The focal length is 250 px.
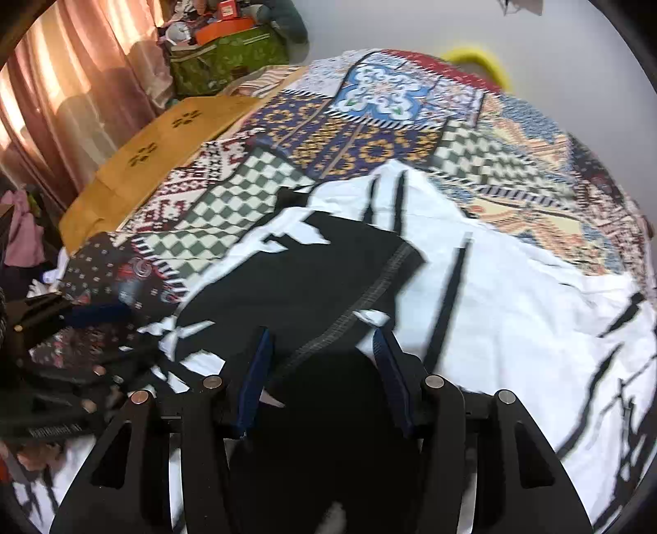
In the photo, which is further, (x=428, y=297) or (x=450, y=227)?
(x=450, y=227)

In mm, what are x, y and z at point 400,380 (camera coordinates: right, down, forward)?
(27, 37, 77)

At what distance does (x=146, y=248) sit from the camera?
0.210 metres

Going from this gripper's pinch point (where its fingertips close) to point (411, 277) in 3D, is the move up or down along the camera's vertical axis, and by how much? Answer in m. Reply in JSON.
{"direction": "up", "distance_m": 0.034}

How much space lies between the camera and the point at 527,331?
0.092 meters

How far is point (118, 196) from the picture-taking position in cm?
35.2

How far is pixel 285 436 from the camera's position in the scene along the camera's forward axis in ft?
0.310

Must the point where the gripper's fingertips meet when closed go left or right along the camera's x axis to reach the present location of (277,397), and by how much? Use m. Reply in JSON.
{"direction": "left", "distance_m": 0.021}

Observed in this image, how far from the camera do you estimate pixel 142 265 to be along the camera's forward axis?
19.0 centimetres

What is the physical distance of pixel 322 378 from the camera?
10.6cm

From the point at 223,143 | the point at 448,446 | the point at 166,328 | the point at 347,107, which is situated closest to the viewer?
the point at 448,446

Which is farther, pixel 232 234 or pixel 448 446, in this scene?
pixel 232 234

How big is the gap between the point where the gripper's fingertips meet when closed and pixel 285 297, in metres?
0.031

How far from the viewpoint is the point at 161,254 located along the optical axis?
21.1cm

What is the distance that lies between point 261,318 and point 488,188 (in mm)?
250

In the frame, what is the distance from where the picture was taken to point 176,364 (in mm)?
120

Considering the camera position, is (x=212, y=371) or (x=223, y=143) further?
(x=223, y=143)

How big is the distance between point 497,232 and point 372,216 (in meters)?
0.085

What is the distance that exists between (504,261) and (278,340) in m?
0.131

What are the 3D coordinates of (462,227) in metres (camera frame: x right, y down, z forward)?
(0.088, -0.028, 0.139)

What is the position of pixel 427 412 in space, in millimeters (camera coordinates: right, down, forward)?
(32, 43, 64)

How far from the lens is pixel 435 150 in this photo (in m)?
0.245

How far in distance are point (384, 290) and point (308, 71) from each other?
1.481ft

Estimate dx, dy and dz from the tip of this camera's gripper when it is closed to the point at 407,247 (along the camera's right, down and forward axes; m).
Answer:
(0.047, -0.050, 0.005)

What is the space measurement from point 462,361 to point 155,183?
47.2cm

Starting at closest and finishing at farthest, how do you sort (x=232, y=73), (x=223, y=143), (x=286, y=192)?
(x=286, y=192)
(x=223, y=143)
(x=232, y=73)

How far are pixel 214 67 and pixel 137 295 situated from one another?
1.293m
